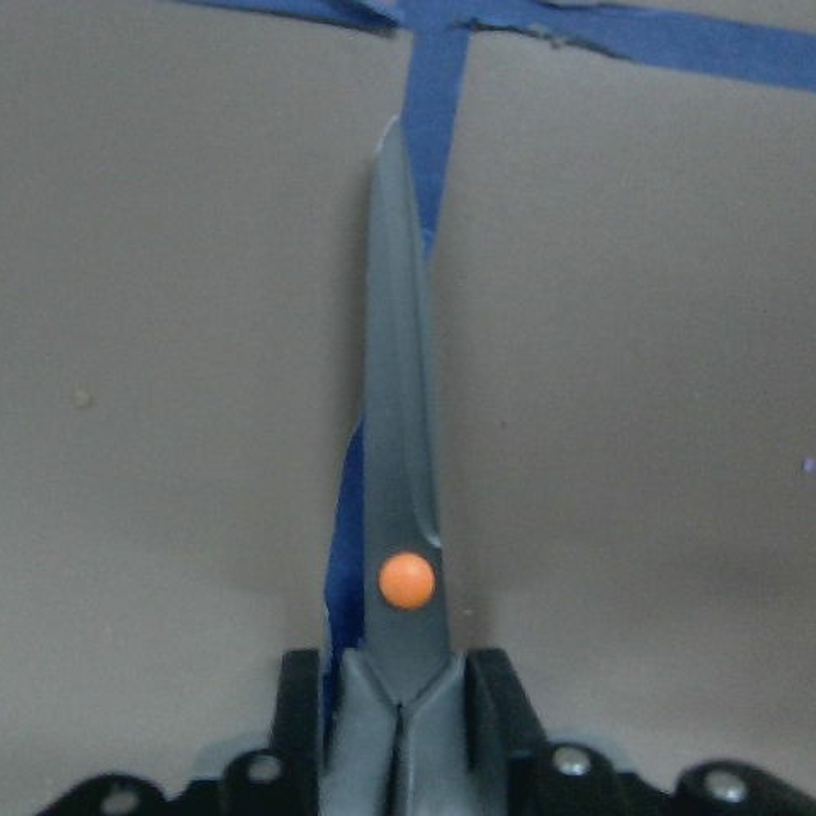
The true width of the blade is 0.5 inches.
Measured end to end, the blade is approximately 4.1 inches.
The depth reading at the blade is 5.7 inches.
